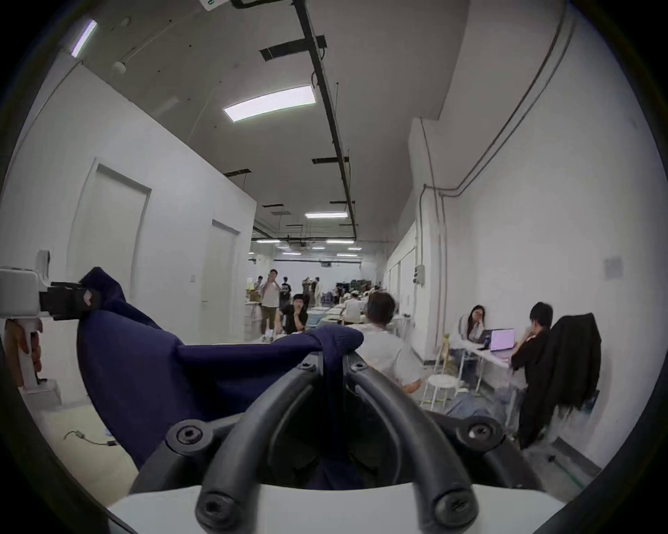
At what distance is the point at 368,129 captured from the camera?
14.051 ft

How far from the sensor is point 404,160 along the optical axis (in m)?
5.357

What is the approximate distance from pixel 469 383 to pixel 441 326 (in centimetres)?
122.3

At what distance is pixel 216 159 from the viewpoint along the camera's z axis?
17.131 feet

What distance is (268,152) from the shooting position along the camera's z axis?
17.042 feet

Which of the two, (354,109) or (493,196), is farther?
(354,109)

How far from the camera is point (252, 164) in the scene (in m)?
5.792

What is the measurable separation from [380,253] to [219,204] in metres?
6.083

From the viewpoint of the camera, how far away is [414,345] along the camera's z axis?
3.782 m

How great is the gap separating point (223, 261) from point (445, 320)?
407.6 centimetres

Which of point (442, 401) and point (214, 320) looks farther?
point (214, 320)

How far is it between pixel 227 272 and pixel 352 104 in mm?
4430

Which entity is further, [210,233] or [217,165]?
[217,165]

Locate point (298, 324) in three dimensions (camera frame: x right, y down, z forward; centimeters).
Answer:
(-59.3, 94.5, 317.0)

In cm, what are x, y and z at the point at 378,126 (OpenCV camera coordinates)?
(113.4, -358.4, 412.9)

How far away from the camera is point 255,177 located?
21.505 ft

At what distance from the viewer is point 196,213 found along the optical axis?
2349 millimetres

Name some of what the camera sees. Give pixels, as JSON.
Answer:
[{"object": "shirt", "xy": [326, 343]}]
